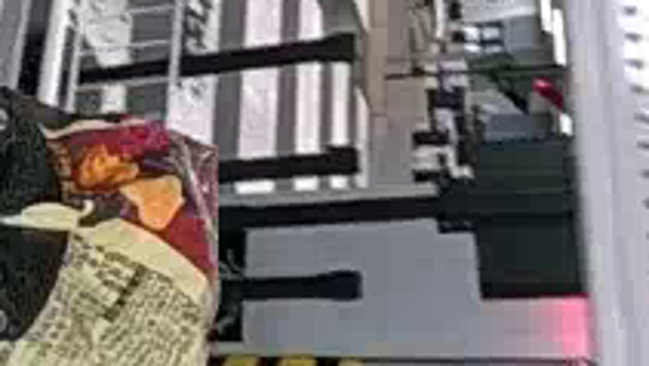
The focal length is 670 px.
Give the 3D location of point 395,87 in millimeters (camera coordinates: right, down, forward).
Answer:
(806, -1104, 7908)

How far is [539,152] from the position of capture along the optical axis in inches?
55.42

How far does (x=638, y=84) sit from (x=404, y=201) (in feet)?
3.20

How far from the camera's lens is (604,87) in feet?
1.23

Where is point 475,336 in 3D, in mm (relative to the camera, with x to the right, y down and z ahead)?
(445, 459, 1993)

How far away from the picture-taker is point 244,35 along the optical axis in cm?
336.6

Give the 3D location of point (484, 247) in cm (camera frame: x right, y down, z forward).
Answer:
(31.4, 12.9, 133.6)

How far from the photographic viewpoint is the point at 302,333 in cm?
211.3

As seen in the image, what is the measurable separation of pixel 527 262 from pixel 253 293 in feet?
2.13

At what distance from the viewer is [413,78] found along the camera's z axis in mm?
7878

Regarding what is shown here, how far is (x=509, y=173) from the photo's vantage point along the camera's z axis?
138.8 centimetres

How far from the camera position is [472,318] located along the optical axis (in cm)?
201.2

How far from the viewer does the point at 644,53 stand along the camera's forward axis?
0.38m

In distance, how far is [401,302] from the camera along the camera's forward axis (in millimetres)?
2072
